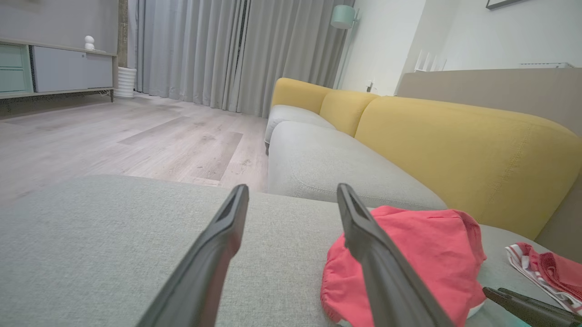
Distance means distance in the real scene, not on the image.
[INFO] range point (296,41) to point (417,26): 2.04 meters.
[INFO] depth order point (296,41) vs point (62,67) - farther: Point (296,41).
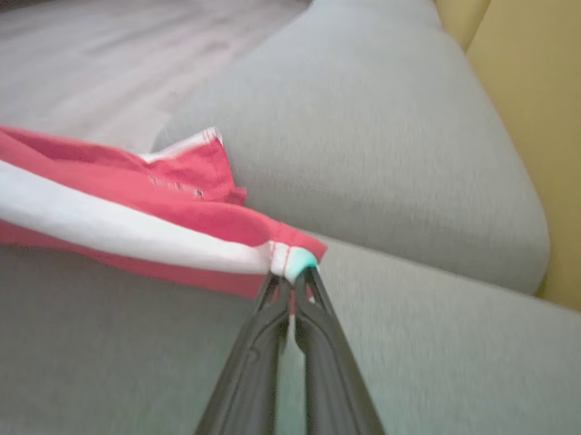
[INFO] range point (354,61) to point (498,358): 0.58 meters.
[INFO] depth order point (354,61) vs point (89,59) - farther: Point (89,59).
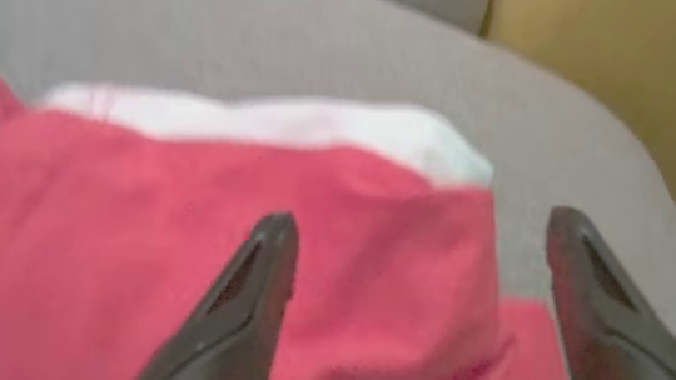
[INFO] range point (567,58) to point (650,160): 0.11 meters.
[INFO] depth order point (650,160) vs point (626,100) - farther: Point (626,100).
